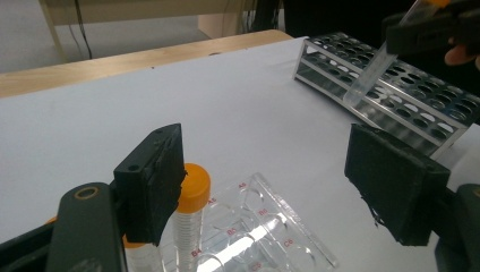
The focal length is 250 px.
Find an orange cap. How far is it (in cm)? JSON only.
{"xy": [195, 184], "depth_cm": 11.0}
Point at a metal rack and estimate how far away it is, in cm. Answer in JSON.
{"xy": [434, 104], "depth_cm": 29.8}
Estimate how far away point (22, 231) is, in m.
0.20
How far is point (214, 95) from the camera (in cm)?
37.1
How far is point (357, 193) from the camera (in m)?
0.27
